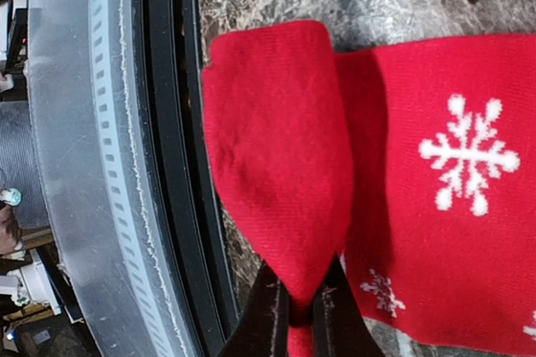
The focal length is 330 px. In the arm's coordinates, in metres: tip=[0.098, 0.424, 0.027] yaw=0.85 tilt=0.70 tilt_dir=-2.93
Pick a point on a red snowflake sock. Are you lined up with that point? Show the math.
Red snowflake sock: at (480, 238)
Going straight down, the gripper lands at: (335, 229)
Gap right in the image ≈ 0.042 m
Gap up in the image ≈ 0.013 m, after correcting for the viewing angle (in raw pixels, the point is below the landing spot)
Image right, in the arm's axes = (cos(yaw), sin(yaw)) = (cos(0.85), sin(0.85)) = (0.660, 0.751)
Image up, in the arm's axes = (-sin(yaw), cos(yaw)) = (-0.751, 0.660)
Move = gap right × image right + gap up × image up = 0.042 × (0.660, 0.751) + 0.013 × (-0.751, 0.660) = (0.018, 0.040) m
Target = tip + move = (0.098, 0.424) + (0.018, 0.040) = (0.116, 0.464) m
Distance to move = √(0.018² + 0.040²) = 0.044 m
Lined up (within 0.02 m)? 0.044 ≥ 0.02, so no
